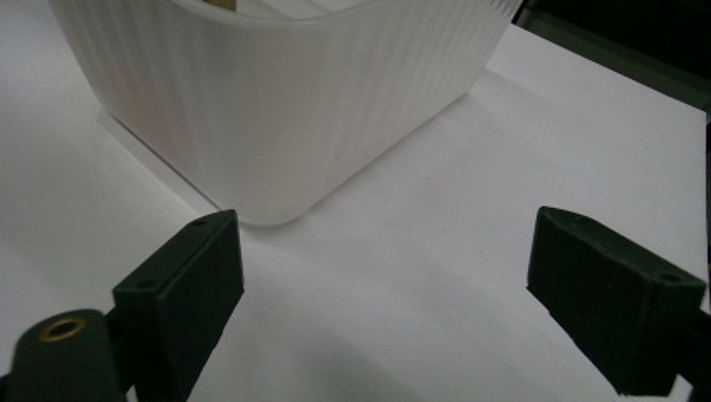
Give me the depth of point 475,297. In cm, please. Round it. around 17 centimeters
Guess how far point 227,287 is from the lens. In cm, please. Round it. around 9 centimeters
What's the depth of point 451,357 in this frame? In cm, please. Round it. around 15 centimeters
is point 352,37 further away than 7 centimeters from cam yep
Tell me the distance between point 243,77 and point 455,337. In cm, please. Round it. around 13 centimeters
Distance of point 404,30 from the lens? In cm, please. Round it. around 14 centimeters
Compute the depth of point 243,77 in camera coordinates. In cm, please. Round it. around 10 centimeters
